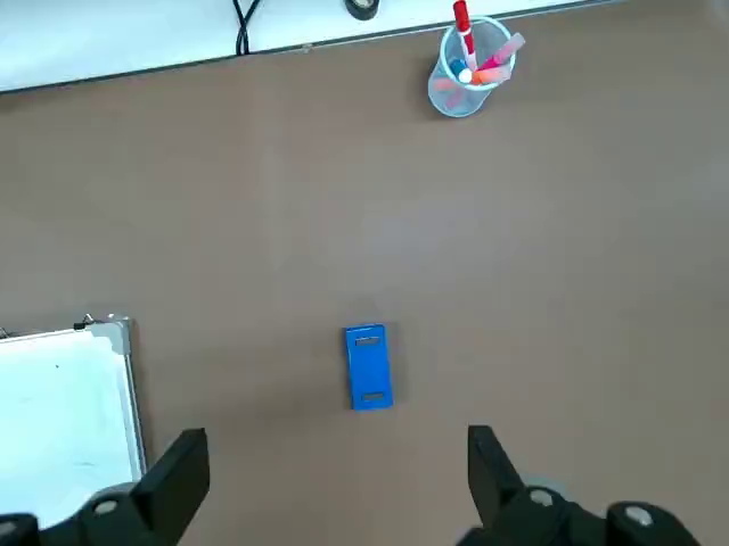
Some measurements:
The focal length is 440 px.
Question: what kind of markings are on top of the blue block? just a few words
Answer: two small rectangular slots

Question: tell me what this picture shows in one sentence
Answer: a brown tabletop with a blue rectangular block in the middle, a clear cup of markers near the top, a white board with a metal edge at the left, and black gripper fingers at the bottom.

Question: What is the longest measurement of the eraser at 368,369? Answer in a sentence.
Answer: It's about 11.2cm long.

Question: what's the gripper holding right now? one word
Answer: nothing

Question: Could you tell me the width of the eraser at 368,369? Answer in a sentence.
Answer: It measures about 5.6cm.

